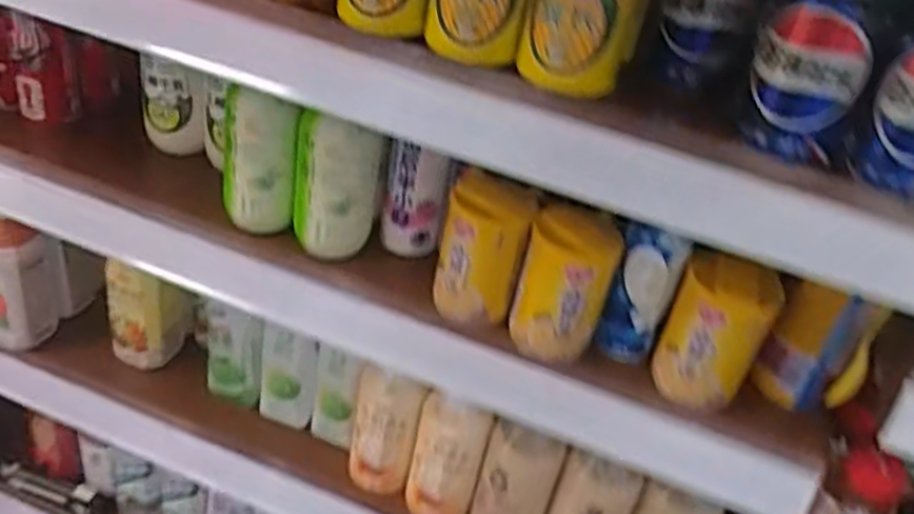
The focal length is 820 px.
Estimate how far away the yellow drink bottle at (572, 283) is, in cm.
60.6
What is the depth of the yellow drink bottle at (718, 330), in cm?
58.0
